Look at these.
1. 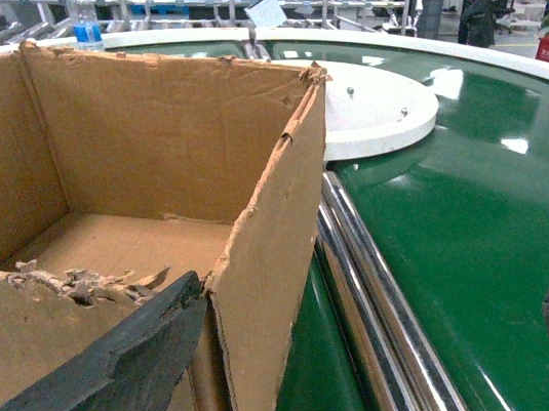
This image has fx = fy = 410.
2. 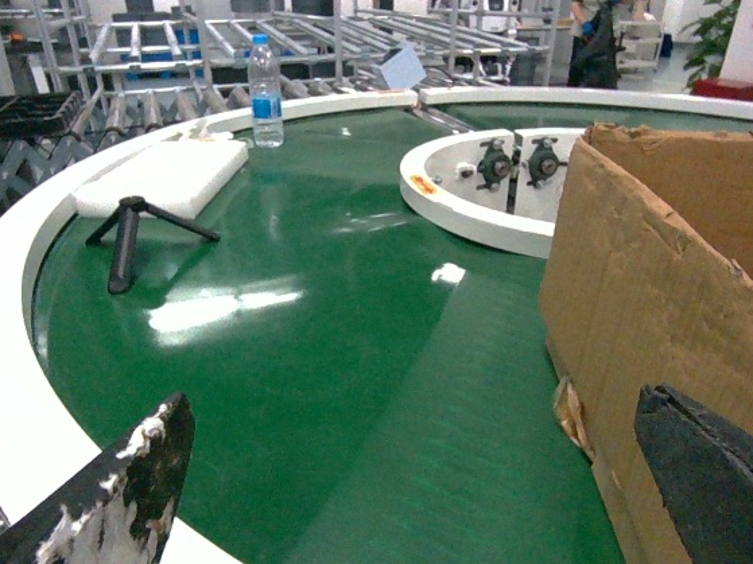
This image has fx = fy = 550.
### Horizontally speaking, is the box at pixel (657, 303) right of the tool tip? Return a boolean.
true

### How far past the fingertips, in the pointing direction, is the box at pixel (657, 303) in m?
Estimated 0.156 m.

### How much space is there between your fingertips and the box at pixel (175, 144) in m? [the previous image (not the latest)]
About 0.392 m.

